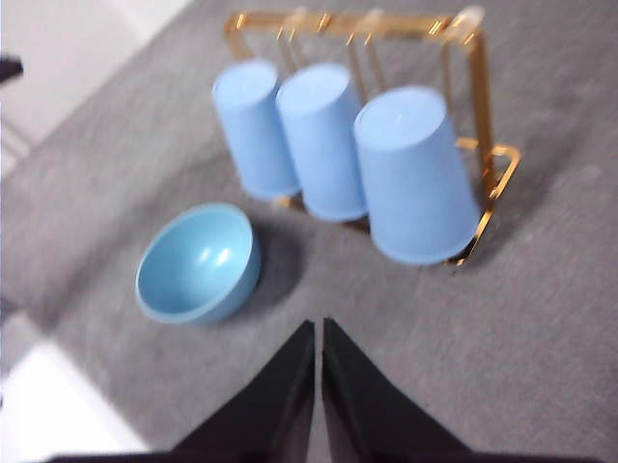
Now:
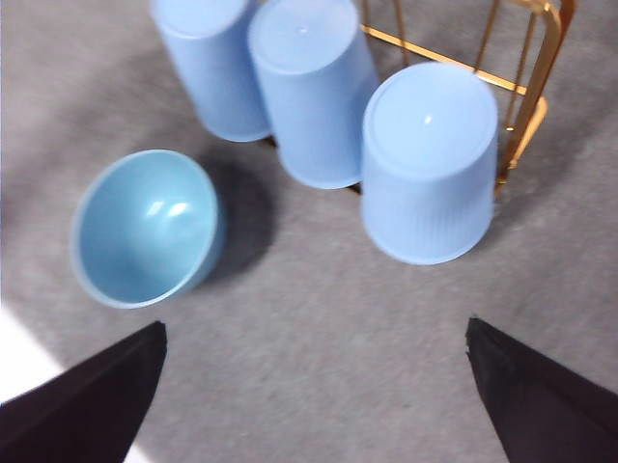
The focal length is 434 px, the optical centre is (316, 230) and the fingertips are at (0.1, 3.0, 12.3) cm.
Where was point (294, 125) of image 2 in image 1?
[311, 158]
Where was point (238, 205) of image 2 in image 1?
[271, 255]
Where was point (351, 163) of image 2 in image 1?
[358, 192]
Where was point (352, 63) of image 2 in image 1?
[348, 104]
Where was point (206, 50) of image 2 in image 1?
[249, 113]
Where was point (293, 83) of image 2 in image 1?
[306, 120]
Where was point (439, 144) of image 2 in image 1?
[408, 126]
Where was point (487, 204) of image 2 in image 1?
[468, 201]
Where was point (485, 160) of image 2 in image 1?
[442, 133]
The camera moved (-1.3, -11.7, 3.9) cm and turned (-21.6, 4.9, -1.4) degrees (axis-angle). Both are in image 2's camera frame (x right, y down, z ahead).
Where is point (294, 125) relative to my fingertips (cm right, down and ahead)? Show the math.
Same point in image 1: (311, 158)
Lens distortion: small
Corrected for the turn = (311, 158) rotated by (21.6, -4.9, 1.4) degrees = (274, -33)
Shift in y = -33 - 125 = -158 px
Pixels from centre = -33 - 230 = -263 px
Depth = (focal length · move down - pixels from centre · move ahead) / shift = (434 · (-11.7) - (-263) · 3.9) / (-158) = (-5077.8 - (-1025.7)) / (-158) = -4052.1 / (-158) = 25.6 cm
Right of the camera = (x - centre x) · depth / focal length = (294 - 316) · 25.6 / 434 = -1.3 cm
Down from the camera = (y - centre y) · depth / focal length = (125 - 230) · 25.6 / 434 = -6.2 cm
Offset = (right, down, depth) - fingertips = (-1.3, -6.2, 25.6) - (0.1, 3.0, 12.3) = (-1.4, -9.2, 13.3) cm
Between the fingers? no
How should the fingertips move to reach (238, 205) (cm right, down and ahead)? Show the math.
Same point in image 1: (271, 255)
Lens distortion: small
Corrected for the turn = (271, 255) rotated by (21.6, -4.9, 1.4) degrees = (231, 84)
Shift in y = 84 - 205 = -121 px
Pixels from centre = 84 - 230 = -146 px
Depth = (focal length · move down - pixels from centre · move ahead) / shift = (434 · (-11.7) - (-146) · 3.9) / (-121) = (-5077.8 - (-569.4)) / (-121) = -4508.4 / (-121) = 37.3 cm
Right of the camera = (x - centre x) · depth / focal length = (238 - 316) · 37.3 / 434 = -6.7 cm
Down from the camera = (y - centre y) · depth / focal length = (205 - 230) · 37.3 / 434 = -2.1 cm
Offset = (right, down, depth) - fingertips = (-6.7, -2.1, 37.3) - (0.1, 3.0, 12.3) = (-6.8, -5.1, 25.0) cm
Between the fingers? no
